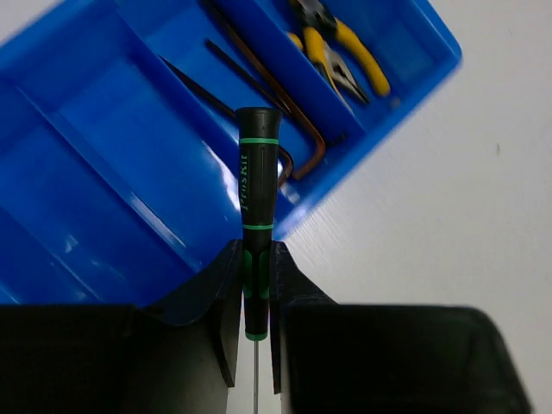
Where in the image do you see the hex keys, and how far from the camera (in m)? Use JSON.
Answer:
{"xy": [276, 86], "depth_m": 0.298}

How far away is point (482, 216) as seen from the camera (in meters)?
0.35

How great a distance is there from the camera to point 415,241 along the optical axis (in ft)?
1.11

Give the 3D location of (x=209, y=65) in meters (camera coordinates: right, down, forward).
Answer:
(-0.053, -0.127, 0.294)

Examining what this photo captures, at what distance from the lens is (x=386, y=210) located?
1.090 feet

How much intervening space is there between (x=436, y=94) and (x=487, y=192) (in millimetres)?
117

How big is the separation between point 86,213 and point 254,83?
0.589ft

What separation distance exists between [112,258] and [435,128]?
0.33m

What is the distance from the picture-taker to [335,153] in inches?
10.99

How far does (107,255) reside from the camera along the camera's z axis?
0.28m

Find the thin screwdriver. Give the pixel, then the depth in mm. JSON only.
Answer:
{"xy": [258, 172], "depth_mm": 136}

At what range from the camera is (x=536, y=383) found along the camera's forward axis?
0.36 meters

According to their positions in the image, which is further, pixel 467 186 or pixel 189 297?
pixel 467 186

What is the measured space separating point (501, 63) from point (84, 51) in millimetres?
403

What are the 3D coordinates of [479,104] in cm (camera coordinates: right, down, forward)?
(22.2, -11.2, 35.4)

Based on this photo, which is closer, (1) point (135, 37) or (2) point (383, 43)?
(1) point (135, 37)

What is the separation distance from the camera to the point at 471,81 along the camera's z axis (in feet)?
1.16

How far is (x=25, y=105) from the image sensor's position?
242 mm
